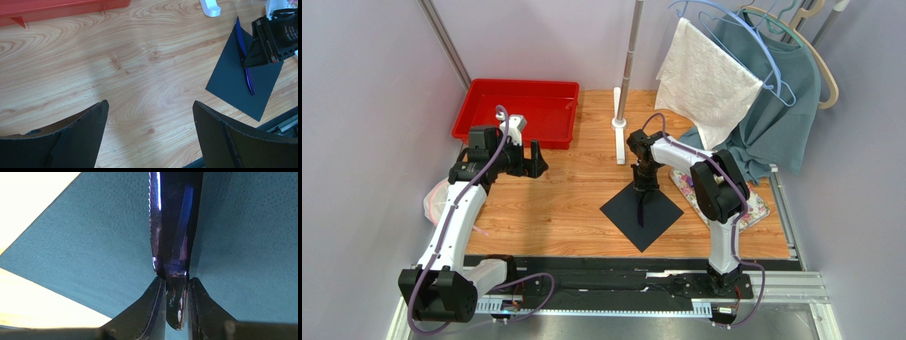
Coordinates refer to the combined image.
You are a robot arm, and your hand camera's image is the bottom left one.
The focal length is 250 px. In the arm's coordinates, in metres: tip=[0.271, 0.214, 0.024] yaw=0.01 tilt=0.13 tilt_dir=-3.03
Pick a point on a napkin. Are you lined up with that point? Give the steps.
Napkin: pixel (268, 248)
Spot straight below the gripper: (174, 281)
Gap right in the picture ≈ 0.048 m
Gap up in the picture ≈ 0.027 m
Picture right, in the arm's axes = (cos(yaw), sin(yaw)) = (cos(0.01), sin(0.01)) = (1.000, 0.010)
Picture up, in the arm's axes = (-sin(yaw), cos(yaw)) = (-0.010, 1.000)
Move = gap right · picture right + gap up · picture up = 0.048 · (1.000, 0.010) + 0.027 · (-0.010, 1.000) = (0.048, 0.027) m
Target = tip + move = (0.271, 0.214) + (0.048, 0.027) = (0.319, 0.241) m
Length of the move = √(0.048² + 0.027²) = 0.055 m
Lined up (within 0.02 m)? 0.055 ≥ 0.02, so no
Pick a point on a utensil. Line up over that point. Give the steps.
Utensil: pixel (178, 201)
Spot straight below the gripper: (174, 281)
Gap right in the picture ≈ 0.003 m
Gap up in the picture ≈ 0.064 m
Picture right, in the arm's axes = (cos(yaw), sin(yaw)) = (cos(0.01), sin(0.01)) = (1.000, 0.010)
Picture up, in the arm's axes = (-sin(yaw), cos(yaw)) = (-0.010, 1.000)
Move = gap right · picture right + gap up · picture up = 0.003 · (1.000, 0.010) + 0.064 · (-0.010, 1.000) = (0.002, 0.064) m
Target = tip + move = (0.271, 0.214) + (0.002, 0.064) = (0.273, 0.278) m
Length of the move = √(0.002² + 0.064²) = 0.064 m
Lined up before the move (within 0.02 m)? 0.064 ≥ 0.02, so no
